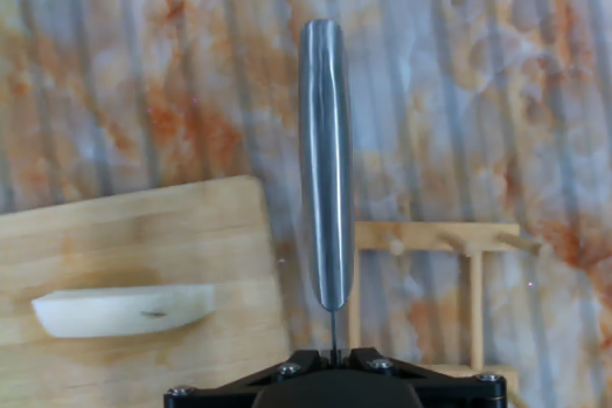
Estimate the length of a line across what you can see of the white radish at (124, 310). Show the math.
Real span ≈ 9.9 cm
Edge pixels: (36, 315), (213, 307)
Span in pixels = √((213 - 36)² + (315 - 307)²) = 177 px
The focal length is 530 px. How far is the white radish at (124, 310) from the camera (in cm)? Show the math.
Distance = focal length × real span / span in pixels = 530 × 9.9 / 177 = 29.6 cm
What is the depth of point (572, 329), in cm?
32.8
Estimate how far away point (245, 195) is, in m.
0.319
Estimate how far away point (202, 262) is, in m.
0.318
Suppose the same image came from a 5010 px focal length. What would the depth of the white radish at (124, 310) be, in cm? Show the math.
Distance = focal length × real span / span in pixels = 5010 × 9.9 / 177 = 280.2 cm
